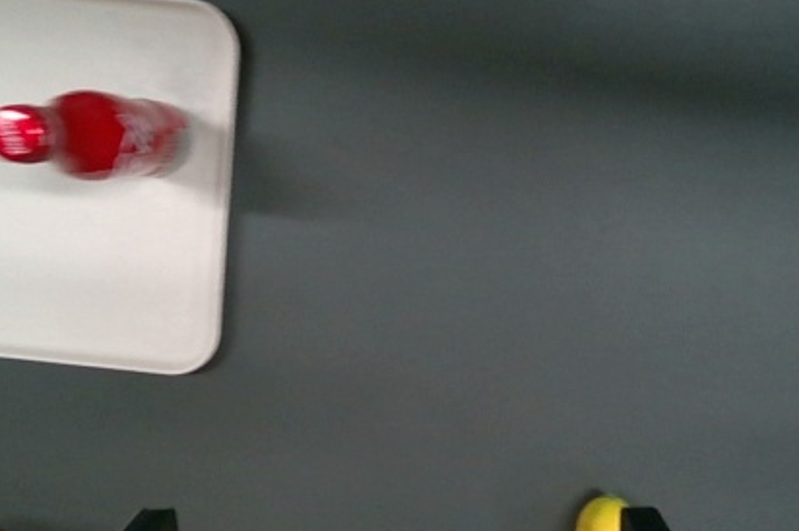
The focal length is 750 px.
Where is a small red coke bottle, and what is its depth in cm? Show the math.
Location: (94, 134)
Endpoints: (84, 92), (84, 177)
Size in the image = 177 − 92 = 85 px
True size ≈ 4.6 cm
Depth = focal length × true size ÷ size in the image = 750 × 4.6 ÷ 85 = 40.6 cm
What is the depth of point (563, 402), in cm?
56.7
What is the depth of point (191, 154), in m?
0.533
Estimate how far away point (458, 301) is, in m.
0.554
